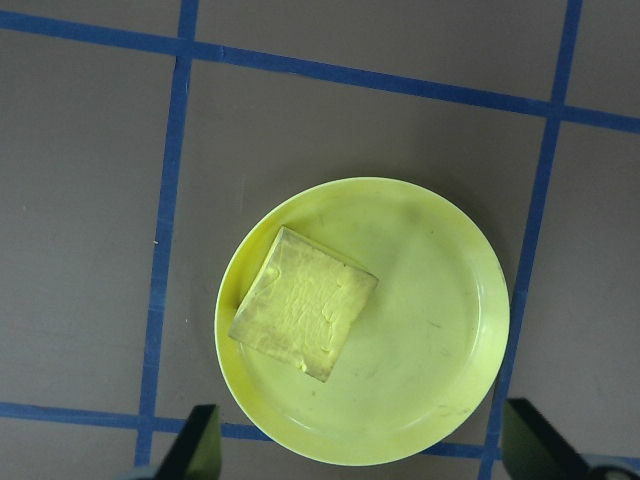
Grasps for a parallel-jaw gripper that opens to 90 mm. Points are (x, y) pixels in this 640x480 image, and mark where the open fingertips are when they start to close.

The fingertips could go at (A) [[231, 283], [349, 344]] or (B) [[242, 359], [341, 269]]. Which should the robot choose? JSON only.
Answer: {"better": "A", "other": "finger_hits_object"}

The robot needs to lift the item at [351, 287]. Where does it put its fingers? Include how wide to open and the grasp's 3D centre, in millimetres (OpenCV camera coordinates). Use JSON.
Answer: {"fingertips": [[241, 264], [350, 340]], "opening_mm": 84, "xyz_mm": [-17, 40, 288]}

